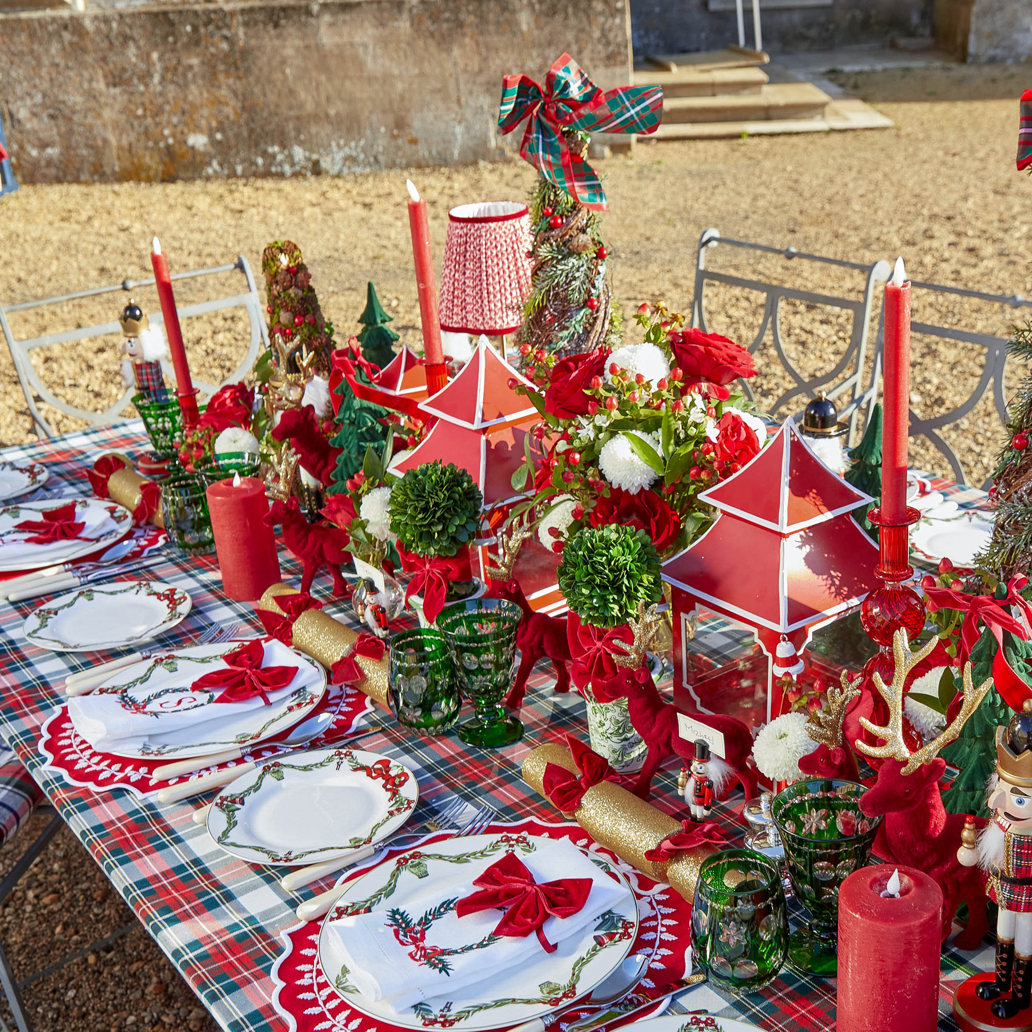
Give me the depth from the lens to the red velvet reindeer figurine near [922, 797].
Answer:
Approximately 1558 mm.
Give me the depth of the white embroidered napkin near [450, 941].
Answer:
Approximately 1625 mm.
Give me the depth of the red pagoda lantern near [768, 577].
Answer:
Approximately 1783 mm.
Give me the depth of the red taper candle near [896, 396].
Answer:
Approximately 1583 mm.
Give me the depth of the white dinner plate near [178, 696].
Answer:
Approximately 2073 mm.
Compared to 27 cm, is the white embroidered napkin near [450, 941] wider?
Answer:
No.
